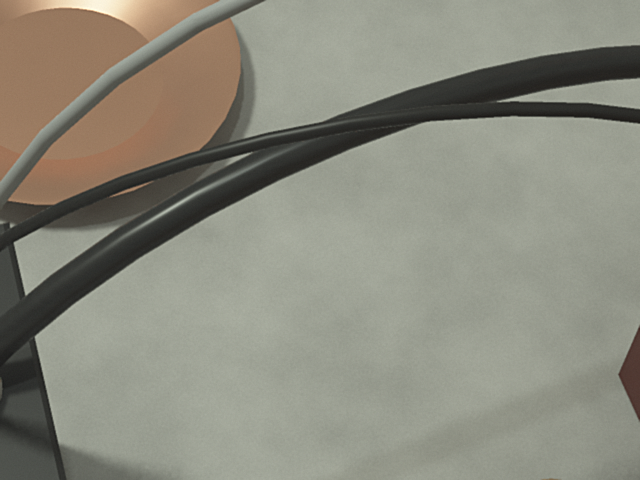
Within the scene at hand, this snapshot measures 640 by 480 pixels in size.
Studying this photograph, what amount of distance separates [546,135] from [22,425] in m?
0.34

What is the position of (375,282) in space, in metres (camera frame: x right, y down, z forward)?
(0.023, 0.018, 0.652)

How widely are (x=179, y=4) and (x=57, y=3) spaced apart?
58mm

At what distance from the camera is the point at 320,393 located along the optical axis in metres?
0.62

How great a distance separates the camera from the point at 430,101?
1.459 feet

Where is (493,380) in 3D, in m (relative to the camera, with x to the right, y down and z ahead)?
(0.070, 0.057, 0.628)

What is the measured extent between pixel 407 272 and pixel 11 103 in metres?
0.19

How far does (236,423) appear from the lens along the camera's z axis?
0.61m

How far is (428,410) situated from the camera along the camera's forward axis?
24.36 inches

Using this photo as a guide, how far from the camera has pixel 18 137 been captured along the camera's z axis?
679 mm

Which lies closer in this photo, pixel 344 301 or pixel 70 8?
pixel 344 301

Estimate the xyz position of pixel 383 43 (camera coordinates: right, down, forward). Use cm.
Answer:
(3.0, -9.2, 72.9)

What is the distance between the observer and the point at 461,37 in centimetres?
73.4

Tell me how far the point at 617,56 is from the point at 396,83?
0.25 m

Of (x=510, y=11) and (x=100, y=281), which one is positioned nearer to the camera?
(x=100, y=281)

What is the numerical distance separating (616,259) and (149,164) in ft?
0.67

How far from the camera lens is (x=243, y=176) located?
0.43m

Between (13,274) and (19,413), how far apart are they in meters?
0.05

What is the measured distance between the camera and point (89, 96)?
0.33m

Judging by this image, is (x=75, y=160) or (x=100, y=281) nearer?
(x=100, y=281)

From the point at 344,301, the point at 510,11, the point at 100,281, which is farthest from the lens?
the point at 510,11

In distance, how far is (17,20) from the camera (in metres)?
0.72

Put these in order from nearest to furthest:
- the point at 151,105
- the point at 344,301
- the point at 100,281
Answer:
the point at 100,281 → the point at 344,301 → the point at 151,105
